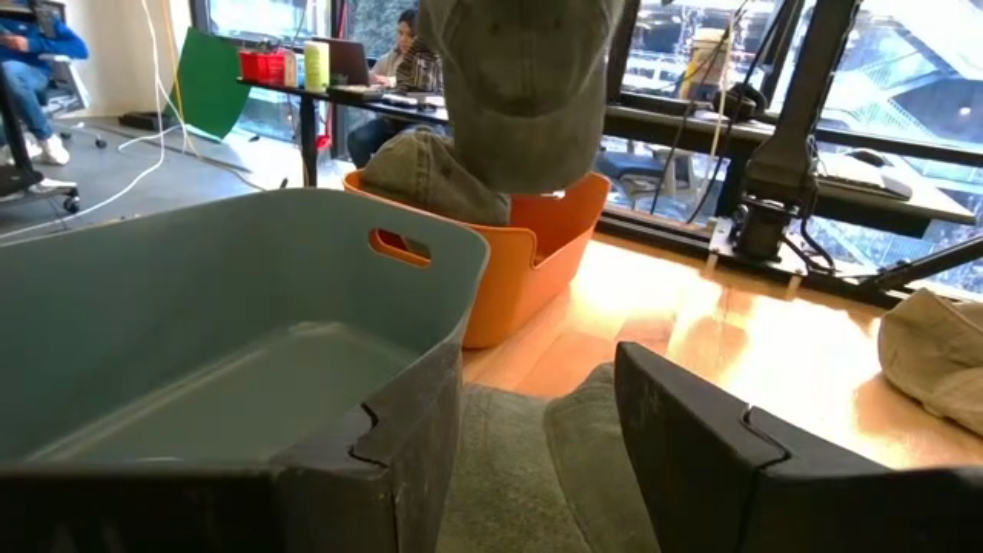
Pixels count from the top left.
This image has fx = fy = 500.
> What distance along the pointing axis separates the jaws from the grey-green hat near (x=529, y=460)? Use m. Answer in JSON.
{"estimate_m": 0.10}
